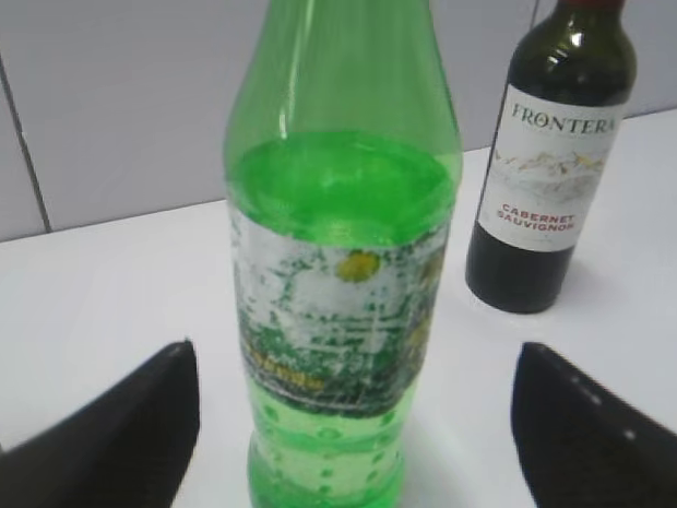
the point at <134, 430> to the point at <105, 154> straight line (centimetres):
29
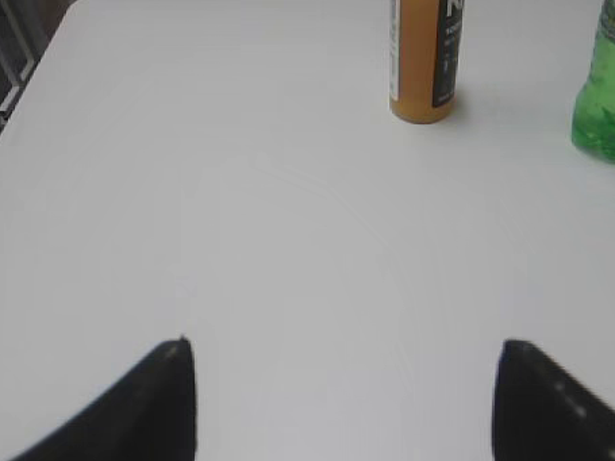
the point at <111, 65> to the point at <15, 242> straight line (centimetres):
19
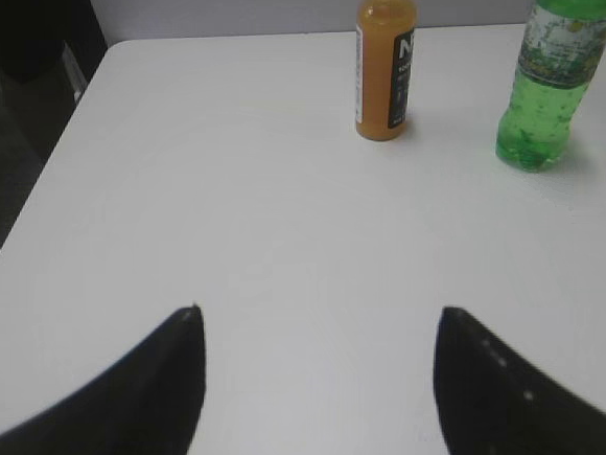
the point at <74, 417> to the point at <341, 348> straight line (centimetres):
29
